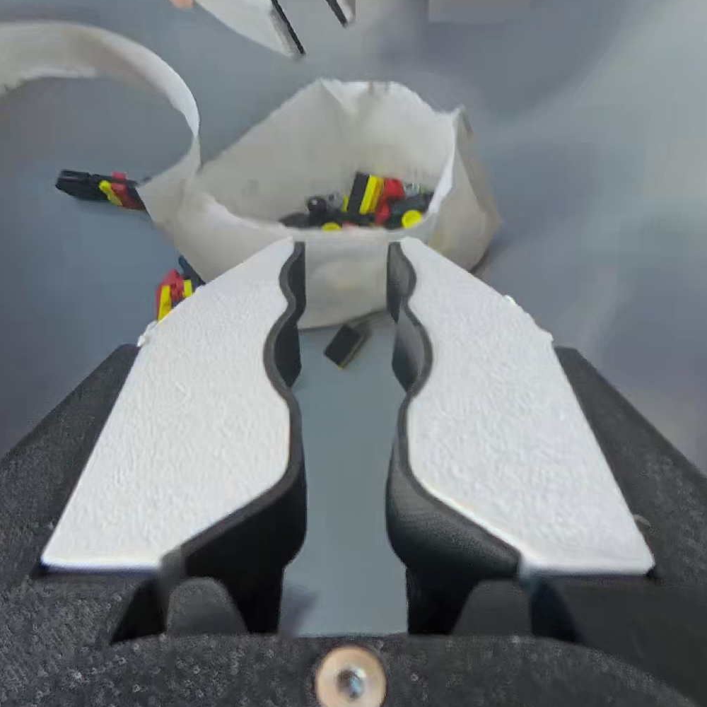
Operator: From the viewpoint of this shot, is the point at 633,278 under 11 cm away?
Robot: no
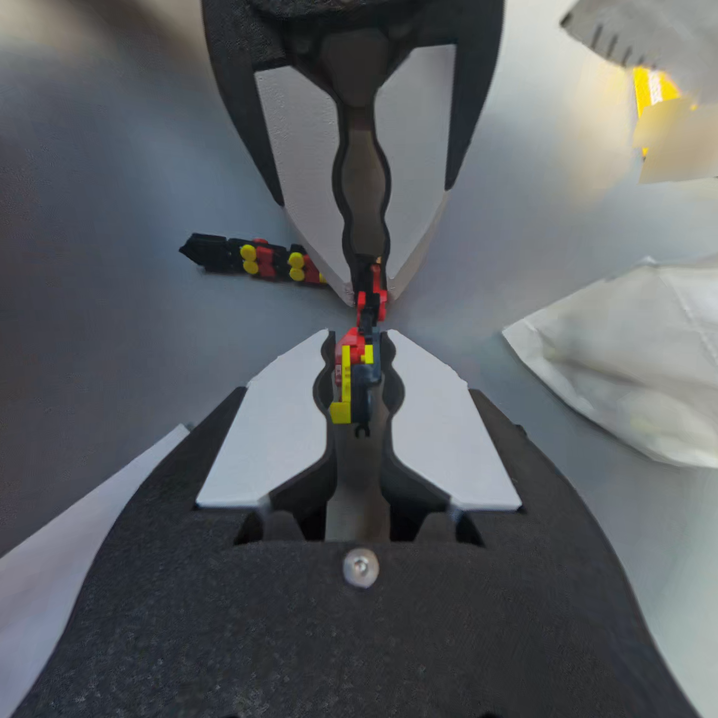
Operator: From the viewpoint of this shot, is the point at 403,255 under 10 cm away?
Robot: no
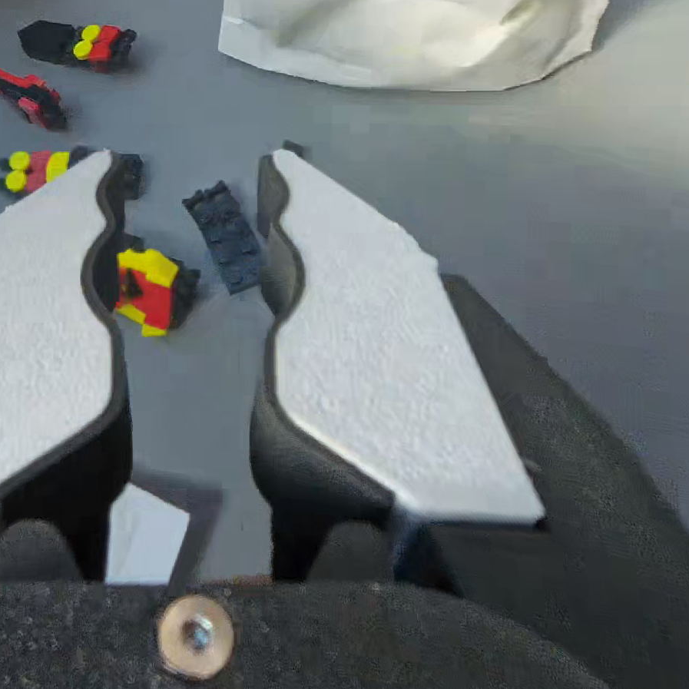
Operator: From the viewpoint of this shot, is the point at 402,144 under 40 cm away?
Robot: yes
